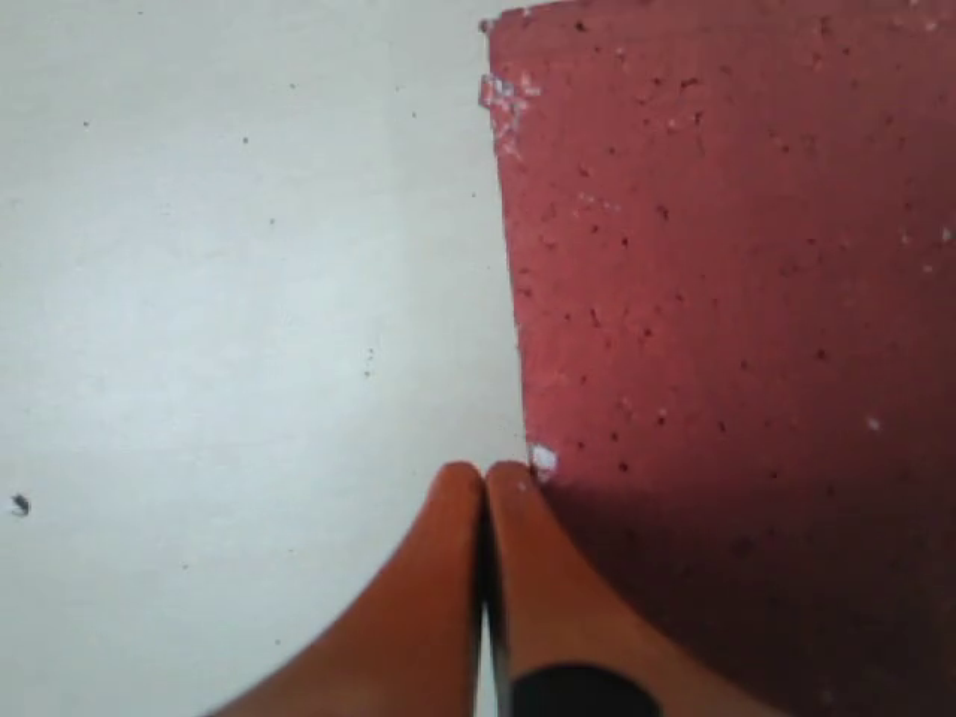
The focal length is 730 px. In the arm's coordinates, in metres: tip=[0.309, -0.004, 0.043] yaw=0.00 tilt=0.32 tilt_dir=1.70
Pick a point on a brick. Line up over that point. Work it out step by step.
Brick: pixel (732, 286)
Spot straight below the gripper: (492, 447)
Error right in the picture ≈ 0.038 m
Error up in the picture ≈ 0.038 m
Picture right, in the arm's axes = (cos(yaw), sin(yaw)) = (cos(0.00), sin(0.00)) = (1.000, 0.000)
Picture up, in the arm's axes = (-sin(yaw), cos(yaw)) = (0.000, 1.000)
Move = error right × picture right + error up × picture up = 0.038 × (1.000, 0.000) + 0.038 × (0.000, 1.000) = (0.038, 0.038) m
Goal = tip + move = (0.309, -0.004) + (0.038, 0.038) = (0.347, 0.034) m
Distance to move = √(0.038² + 0.038²) = 0.054 m
Lined up before moving (within 0.02 m)? 0.054 ≥ 0.02, so no
